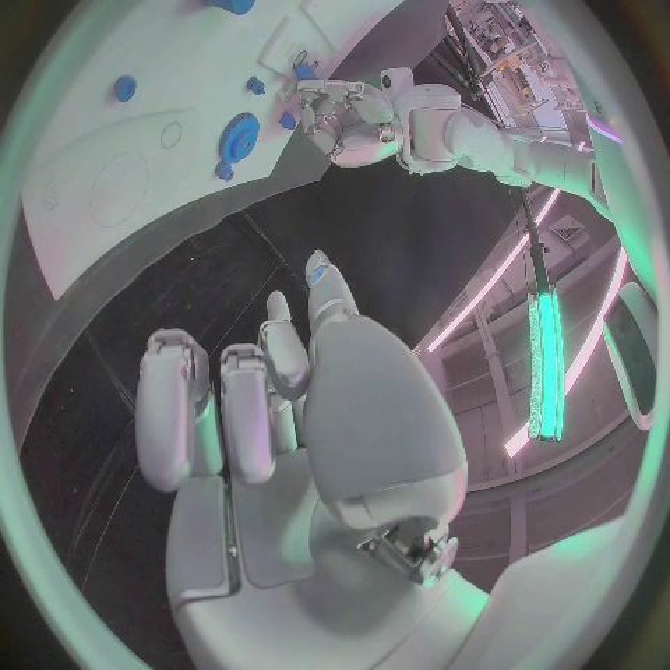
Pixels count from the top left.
the gear @ (239, 137) z-depth (centimeters): 16.9
the spot at (293, 124) range from camera (centimeters): 22.4
larger camera distance the spot at (486, 418) or the spot at (302, 302): spot at (486, 418)
camera depth of the spot at (450, 388) (centimeters): 254.3
